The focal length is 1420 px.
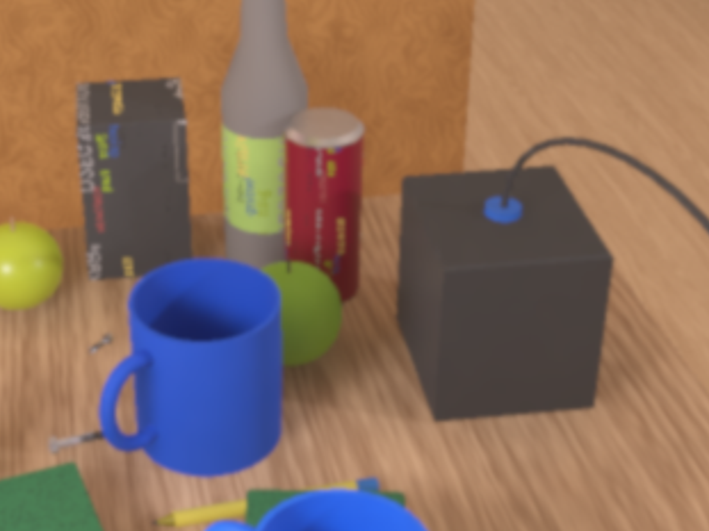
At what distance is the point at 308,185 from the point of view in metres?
0.939

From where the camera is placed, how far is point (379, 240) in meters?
1.073

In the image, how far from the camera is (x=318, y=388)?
92.0 centimetres

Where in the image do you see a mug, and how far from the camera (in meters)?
(201, 384), 0.808 meters

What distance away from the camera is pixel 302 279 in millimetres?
913

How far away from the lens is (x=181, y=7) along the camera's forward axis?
4.165ft

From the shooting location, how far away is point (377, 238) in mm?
1076

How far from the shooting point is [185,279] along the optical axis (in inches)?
34.24

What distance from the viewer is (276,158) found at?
971mm
